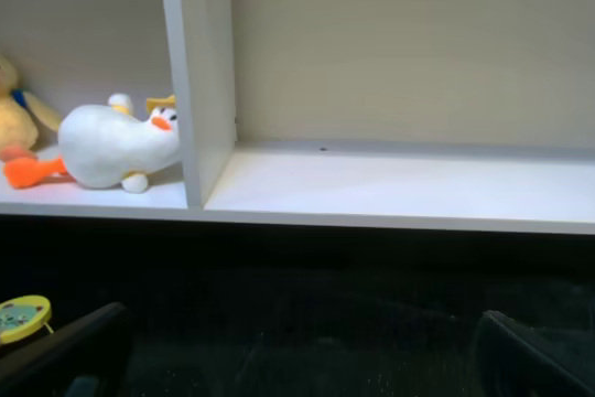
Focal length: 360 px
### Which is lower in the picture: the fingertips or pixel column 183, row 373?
pixel column 183, row 373

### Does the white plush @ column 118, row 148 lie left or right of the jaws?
left

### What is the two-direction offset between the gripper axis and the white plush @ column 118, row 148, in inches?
left 6.6 inches and down 1.4 inches

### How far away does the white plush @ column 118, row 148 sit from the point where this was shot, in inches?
12.5 inches

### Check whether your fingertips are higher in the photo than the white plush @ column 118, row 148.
no

